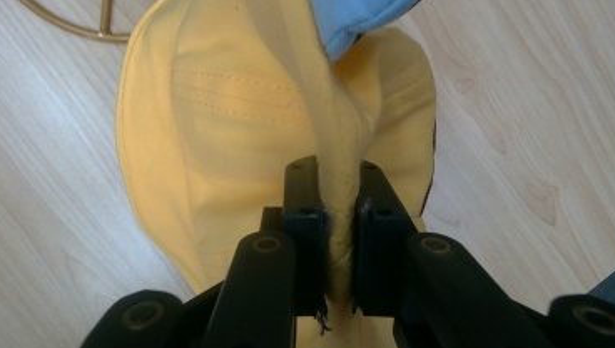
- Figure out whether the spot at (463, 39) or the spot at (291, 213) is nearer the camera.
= spot at (291, 213)
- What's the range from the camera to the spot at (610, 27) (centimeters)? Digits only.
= 27.5
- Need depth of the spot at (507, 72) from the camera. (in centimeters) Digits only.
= 26.4
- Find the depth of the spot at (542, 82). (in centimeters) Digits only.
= 26.9
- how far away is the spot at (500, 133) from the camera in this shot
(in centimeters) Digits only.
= 26.6
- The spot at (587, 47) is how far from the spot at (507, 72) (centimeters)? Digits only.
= 6.7
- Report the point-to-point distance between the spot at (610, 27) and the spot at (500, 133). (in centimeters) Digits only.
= 11.6
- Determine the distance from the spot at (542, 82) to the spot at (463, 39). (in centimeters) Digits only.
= 6.8
